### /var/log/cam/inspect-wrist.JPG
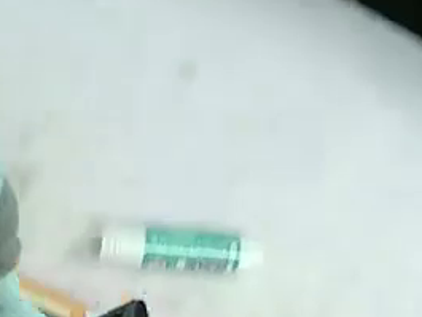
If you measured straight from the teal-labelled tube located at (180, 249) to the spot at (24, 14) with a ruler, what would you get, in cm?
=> Estimated: 17.2 cm.
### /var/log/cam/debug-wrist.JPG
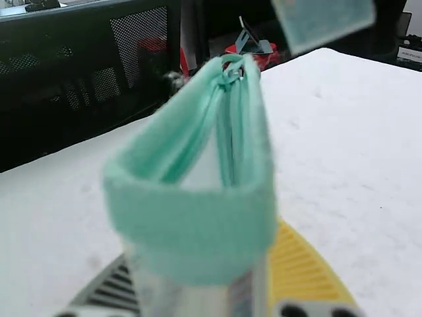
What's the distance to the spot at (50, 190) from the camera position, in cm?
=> Close to 39.4 cm.
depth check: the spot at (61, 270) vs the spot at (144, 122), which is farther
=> Probably the spot at (144, 122).
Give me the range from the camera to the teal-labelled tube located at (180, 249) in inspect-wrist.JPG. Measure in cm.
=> Estimated at 35.1 cm.
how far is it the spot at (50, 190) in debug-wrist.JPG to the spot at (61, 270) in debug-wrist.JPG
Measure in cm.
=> Somewhere around 13.6 cm.
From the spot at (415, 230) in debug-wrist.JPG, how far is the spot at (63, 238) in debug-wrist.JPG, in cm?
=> About 36.3 cm apart.
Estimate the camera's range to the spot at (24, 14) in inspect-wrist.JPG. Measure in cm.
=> Around 42.0 cm.
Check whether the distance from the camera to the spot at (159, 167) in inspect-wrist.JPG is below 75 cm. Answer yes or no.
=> yes
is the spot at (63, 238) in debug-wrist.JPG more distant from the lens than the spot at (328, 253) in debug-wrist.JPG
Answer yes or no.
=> yes
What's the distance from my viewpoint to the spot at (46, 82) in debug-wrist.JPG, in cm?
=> The spot at (46, 82) in debug-wrist.JPG sits about 52.0 cm away.
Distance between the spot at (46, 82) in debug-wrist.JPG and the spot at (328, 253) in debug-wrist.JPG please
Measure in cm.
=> Best guess: 51.4 cm.
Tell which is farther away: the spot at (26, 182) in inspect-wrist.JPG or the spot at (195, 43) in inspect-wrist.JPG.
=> The spot at (195, 43) in inspect-wrist.JPG is the farther one.
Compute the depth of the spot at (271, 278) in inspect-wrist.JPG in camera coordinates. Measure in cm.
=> Approximately 37.3 cm.
